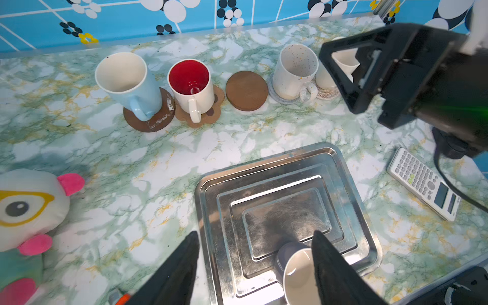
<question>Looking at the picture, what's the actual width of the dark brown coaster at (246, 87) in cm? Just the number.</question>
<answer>10.9</answer>
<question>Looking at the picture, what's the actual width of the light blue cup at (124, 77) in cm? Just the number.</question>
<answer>8.3</answer>
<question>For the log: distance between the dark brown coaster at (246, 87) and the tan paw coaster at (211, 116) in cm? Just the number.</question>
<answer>11.8</answer>
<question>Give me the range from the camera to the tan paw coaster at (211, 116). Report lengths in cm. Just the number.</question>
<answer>41.8</answer>
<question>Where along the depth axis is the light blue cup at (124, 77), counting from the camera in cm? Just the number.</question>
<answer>34.5</answer>
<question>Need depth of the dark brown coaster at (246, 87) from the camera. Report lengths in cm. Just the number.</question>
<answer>44.8</answer>
